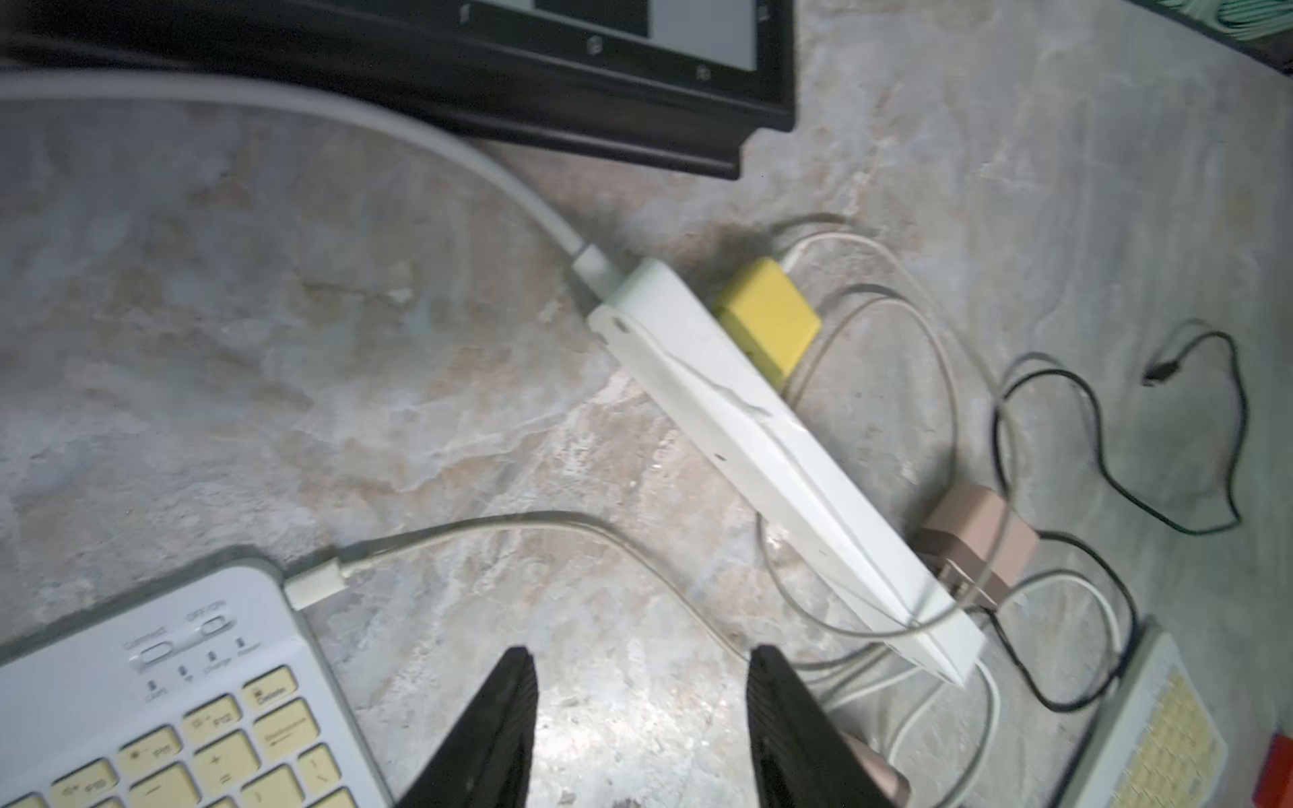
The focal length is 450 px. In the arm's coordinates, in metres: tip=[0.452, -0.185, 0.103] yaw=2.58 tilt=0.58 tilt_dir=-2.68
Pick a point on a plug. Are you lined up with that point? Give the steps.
Plug: pixel (315, 584)
Going straight down, the gripper lands at: (560, 543)
Offset right in the picture: about -0.086 m
Offset up in the picture: about -0.006 m
Picture right, in the arm's axes = (cos(yaw), sin(yaw)) = (cos(2.58), sin(2.58)) = (-0.846, 0.533)
Picture up, in the arm's axes = (-sin(yaw), cos(yaw)) = (-0.533, -0.846)
Move = offset right * picture right + offset up * picture up = -0.086 * (-0.846, 0.533) + (-0.006) * (-0.533, -0.846) = (0.076, -0.041) m
New position = tip + move = (0.452, -0.185) + (0.076, -0.041) = (0.528, -0.226) m
Length of the move = sqrt(0.076^2 + (-0.041)^2) = 0.086 m
Lined up (within 0.02 m)? 0.086 >= 0.02, so no
